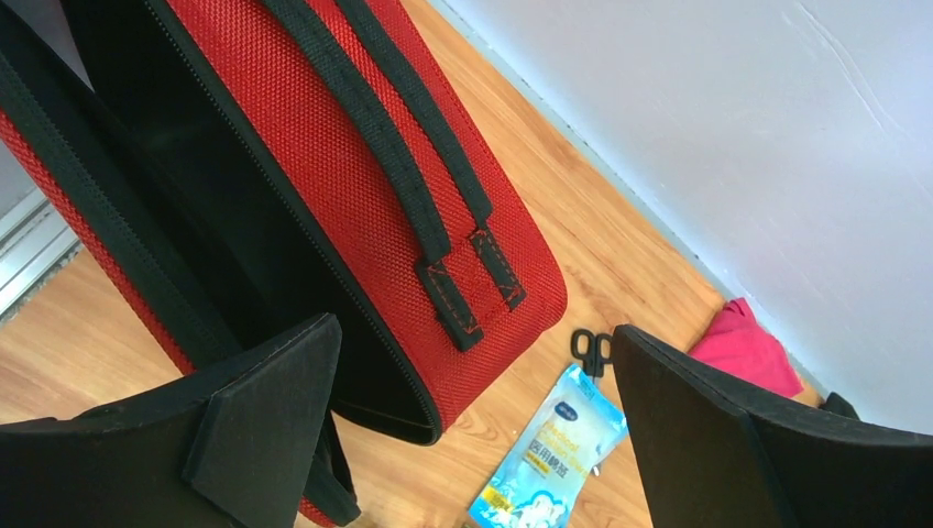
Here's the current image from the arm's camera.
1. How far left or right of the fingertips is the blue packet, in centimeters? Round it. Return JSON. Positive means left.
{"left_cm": -9}
